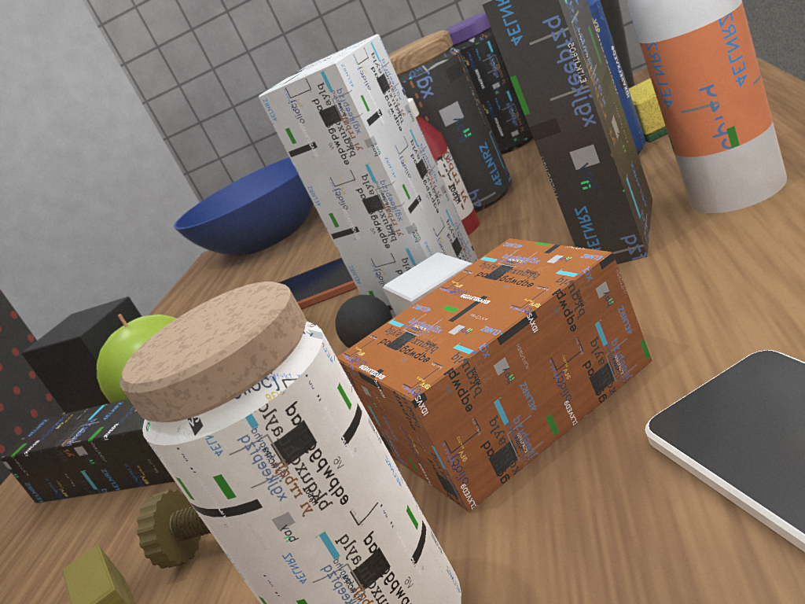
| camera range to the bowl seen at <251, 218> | 84.9 centimeters |
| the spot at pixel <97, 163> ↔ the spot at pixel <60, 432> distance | 316.2 centimeters |
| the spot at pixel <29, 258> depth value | 330.0 centimeters |
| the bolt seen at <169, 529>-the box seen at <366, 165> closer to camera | the bolt |
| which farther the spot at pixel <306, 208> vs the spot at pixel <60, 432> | the spot at pixel <306, 208> |
